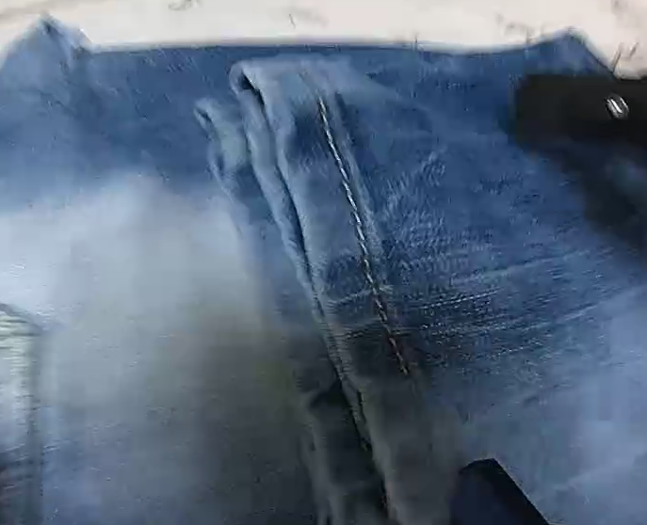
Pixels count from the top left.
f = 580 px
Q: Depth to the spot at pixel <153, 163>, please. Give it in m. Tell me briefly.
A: That's 0.166 m.
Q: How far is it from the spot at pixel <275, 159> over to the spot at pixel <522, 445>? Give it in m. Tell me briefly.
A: Roughly 0.098 m in a straight line.
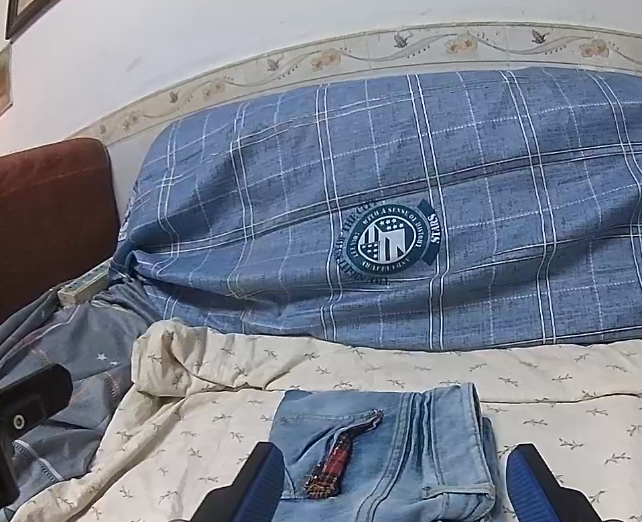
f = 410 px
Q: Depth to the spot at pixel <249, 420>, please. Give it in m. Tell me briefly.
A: That's 0.506 m.
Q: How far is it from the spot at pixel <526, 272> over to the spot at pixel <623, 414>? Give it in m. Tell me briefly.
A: Roughly 0.248 m in a straight line.
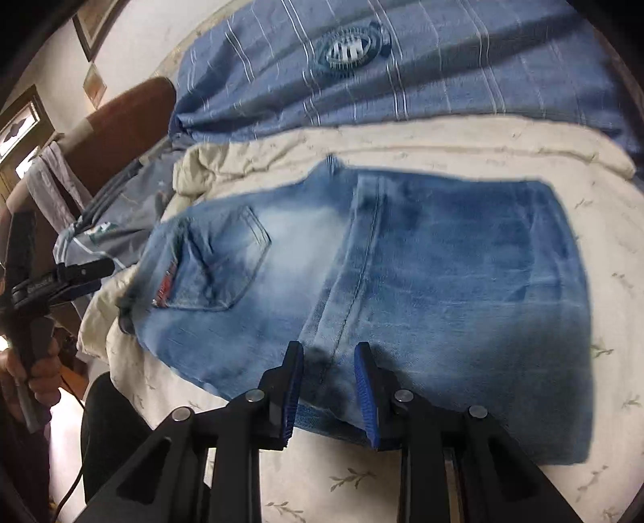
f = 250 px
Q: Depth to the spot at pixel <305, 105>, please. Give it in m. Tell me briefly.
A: That's 0.366 m.
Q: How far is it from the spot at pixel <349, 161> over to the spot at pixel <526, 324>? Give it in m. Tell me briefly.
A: Roughly 0.273 m in a straight line.
